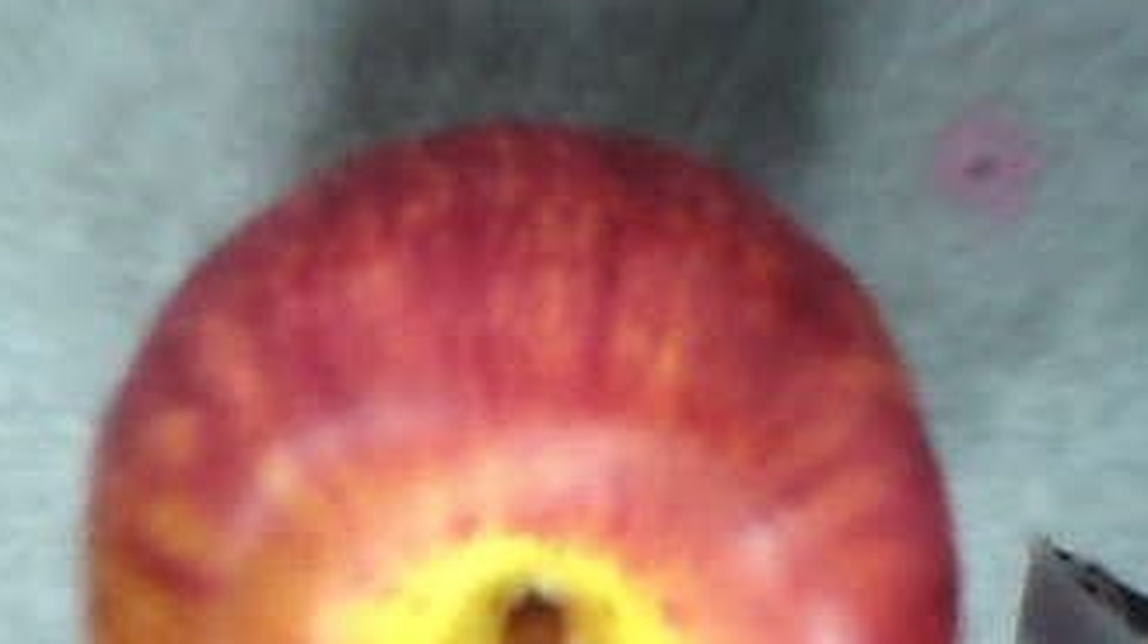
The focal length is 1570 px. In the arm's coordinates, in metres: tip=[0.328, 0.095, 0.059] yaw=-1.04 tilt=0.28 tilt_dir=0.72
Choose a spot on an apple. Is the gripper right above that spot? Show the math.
Apple: at (523, 561)
Going straight down, the gripper lands at: (512, 580)
Error right in the picture ≈ 0.001 m
Error up in the picture ≈ 0.008 m
Picture right, in the arm's axes = (cos(yaw), sin(yaw)) = (cos(-1.04), sin(-1.04)) = (0.506, -0.862)
Picture up, in the arm's axes = (-sin(yaw), cos(yaw)) = (0.862, 0.506)
Move = error right × picture right + error up × picture up = 0.001 × (0.506, -0.862) + 0.008 × (0.862, 0.506) = (0.007, 0.003) m
Goal = tip + move = (0.328, 0.095) + (0.007, 0.003) = (0.335, 0.098) m
Distance to move = √(0.007² + 0.003²) = 0.008 m
Lined up (within 0.02 m)? 0.008 < 0.02, so yes
